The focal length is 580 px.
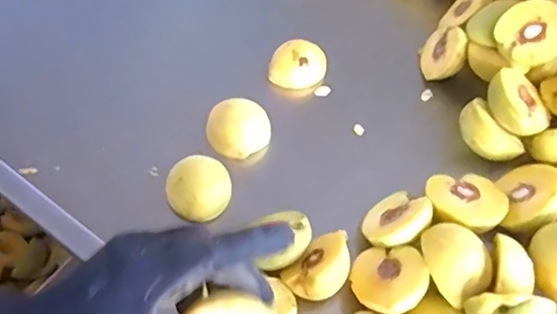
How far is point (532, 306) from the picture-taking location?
1.407ft

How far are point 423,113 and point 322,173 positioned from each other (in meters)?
0.128

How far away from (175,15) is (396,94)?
0.794 meters

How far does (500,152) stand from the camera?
558 mm

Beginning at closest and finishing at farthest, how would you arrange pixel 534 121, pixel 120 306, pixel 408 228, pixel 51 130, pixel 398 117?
pixel 120 306, pixel 408 228, pixel 534 121, pixel 398 117, pixel 51 130

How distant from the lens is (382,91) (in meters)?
0.645

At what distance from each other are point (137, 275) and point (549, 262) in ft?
1.098

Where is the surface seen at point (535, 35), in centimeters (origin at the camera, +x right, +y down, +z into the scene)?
(24.4, -11.6, 56.3)

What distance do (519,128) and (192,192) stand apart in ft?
1.018

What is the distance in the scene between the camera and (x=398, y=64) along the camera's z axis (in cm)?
66.1

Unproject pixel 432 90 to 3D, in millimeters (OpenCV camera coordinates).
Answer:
(168, -72, 641)

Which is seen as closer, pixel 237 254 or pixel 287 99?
pixel 237 254

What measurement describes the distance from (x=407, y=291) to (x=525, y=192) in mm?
155

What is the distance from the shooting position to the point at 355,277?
0.483 m

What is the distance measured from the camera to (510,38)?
0.570 metres

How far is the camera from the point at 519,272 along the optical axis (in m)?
0.464

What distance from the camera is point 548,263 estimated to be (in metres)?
0.469

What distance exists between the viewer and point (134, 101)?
135.2cm

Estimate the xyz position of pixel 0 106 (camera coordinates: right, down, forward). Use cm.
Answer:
(-50.5, -9.1, 102.1)

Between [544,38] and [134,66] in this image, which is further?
[134,66]

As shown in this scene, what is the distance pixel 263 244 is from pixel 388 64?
1.304 ft

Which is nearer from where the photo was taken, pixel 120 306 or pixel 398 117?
pixel 120 306

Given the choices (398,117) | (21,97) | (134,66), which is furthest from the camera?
(134,66)
